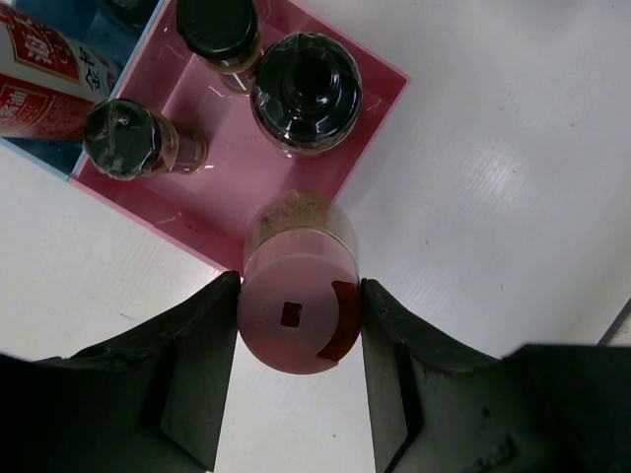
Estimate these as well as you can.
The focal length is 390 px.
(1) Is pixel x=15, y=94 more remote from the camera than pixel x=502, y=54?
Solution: no
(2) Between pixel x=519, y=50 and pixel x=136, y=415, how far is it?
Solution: Around 35.7 cm.
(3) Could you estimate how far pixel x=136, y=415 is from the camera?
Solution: Close to 6.3 cm.
